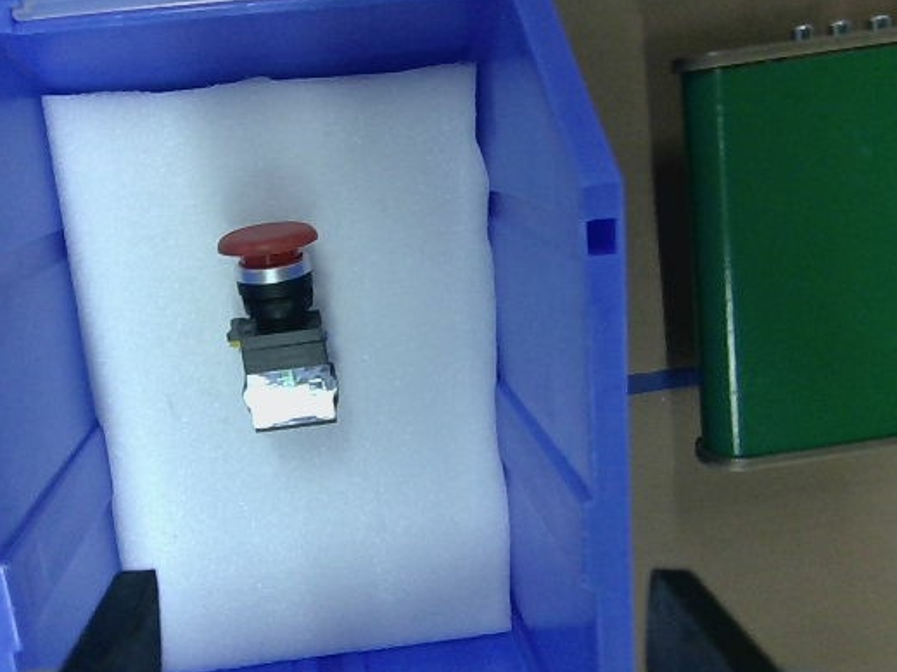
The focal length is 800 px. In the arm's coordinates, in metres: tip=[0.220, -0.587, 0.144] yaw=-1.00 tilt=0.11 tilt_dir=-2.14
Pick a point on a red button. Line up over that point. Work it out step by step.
Red button: pixel (272, 244)
Spot straight below the gripper: (361, 357)
Error right in the picture ≈ -0.034 m
Error up in the picture ≈ 0.049 m
Picture right, in the arm's axes = (cos(yaw), sin(yaw)) = (cos(-1.00), sin(-1.00)) = (0.540, -0.841)
Picture up, in the arm's axes = (-sin(yaw), cos(yaw)) = (0.841, 0.540)
Move = error right · picture right + error up · picture up = -0.034 · (0.540, -0.841) + 0.049 · (0.841, 0.540) = (0.023, 0.055) m
Goal = tip + move = (0.220, -0.587) + (0.023, 0.055) = (0.243, -0.532) m
Distance to move = √(0.023² + 0.055²) = 0.060 m
Lined up to begin with (within 0.02 m)? 0.060 ≥ 0.02, so no
